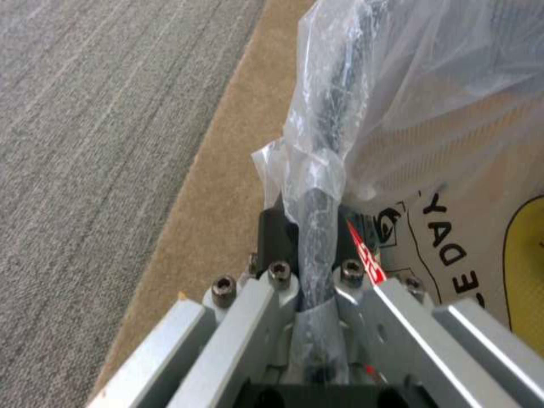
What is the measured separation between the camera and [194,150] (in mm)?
481

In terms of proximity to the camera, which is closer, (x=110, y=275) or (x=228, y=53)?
(x=110, y=275)

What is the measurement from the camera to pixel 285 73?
23.63 inches

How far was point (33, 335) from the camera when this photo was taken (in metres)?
0.332

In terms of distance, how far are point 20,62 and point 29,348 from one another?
396mm

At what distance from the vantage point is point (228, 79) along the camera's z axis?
56.5 cm

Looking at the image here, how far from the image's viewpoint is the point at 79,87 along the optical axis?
1.613 ft

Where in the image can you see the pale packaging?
(453, 250)

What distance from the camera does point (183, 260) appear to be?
0.399 metres

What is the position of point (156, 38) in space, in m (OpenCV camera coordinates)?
(-0.241, -0.265, 0.579)

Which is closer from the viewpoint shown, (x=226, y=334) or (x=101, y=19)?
(x=226, y=334)

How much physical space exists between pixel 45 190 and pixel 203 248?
242mm

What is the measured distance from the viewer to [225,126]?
0.512 m

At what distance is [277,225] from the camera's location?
0.402 feet

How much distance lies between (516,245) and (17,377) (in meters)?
0.493

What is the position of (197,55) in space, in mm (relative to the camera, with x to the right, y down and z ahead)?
(-155, -238, 579)

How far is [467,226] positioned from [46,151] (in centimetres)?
55.4

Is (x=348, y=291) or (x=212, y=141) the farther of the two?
(x=212, y=141)
